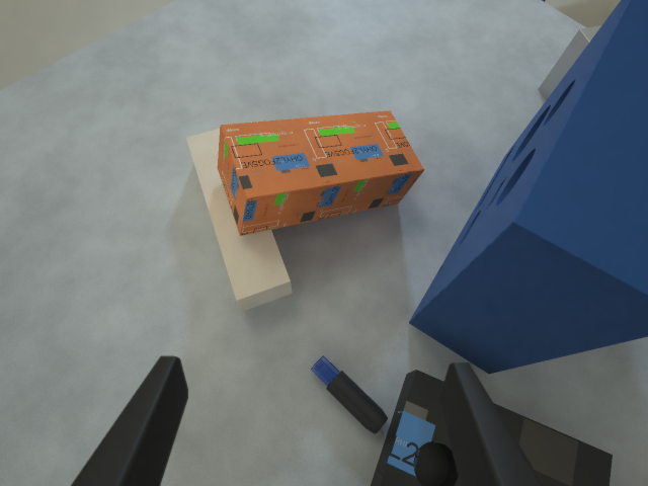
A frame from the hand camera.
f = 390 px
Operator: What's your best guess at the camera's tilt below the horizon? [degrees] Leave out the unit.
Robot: 66
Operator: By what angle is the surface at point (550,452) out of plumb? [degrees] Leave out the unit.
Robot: 90
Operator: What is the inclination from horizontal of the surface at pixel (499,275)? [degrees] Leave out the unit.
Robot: 90
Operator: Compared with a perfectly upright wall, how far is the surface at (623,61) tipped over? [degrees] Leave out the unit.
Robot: 90
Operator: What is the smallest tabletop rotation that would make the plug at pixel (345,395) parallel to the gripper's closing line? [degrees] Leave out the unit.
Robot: 42
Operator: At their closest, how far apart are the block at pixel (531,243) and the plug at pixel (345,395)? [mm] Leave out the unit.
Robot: 57
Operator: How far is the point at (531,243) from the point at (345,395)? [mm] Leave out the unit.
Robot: 154
